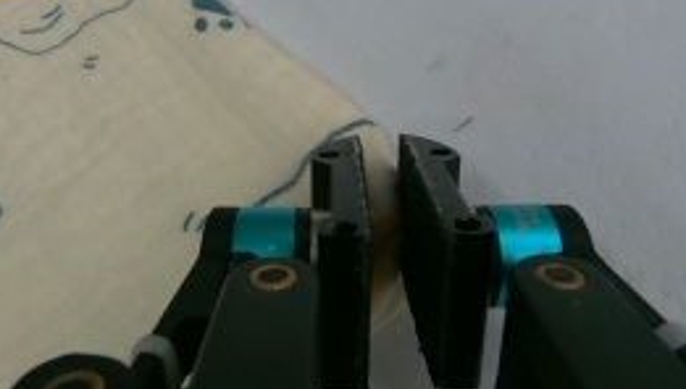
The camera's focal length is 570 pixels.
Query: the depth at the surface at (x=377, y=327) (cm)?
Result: I'd say 9.4cm.
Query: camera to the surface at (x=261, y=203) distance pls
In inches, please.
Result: 4.2in from the camera.
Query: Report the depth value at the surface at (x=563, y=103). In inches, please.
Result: 4.5in from the camera.
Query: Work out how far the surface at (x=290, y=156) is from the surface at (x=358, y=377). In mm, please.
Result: Just about 54mm.
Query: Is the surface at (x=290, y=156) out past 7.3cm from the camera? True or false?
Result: true
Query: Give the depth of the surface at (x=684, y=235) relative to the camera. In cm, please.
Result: About 10.4cm.
